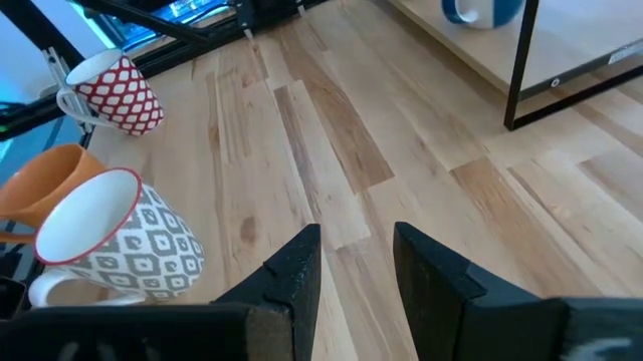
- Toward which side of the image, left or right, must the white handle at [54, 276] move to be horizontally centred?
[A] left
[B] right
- B
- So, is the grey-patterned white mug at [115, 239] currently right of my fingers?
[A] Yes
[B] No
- B
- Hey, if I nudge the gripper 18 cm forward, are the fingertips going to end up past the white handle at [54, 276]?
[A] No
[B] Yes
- B
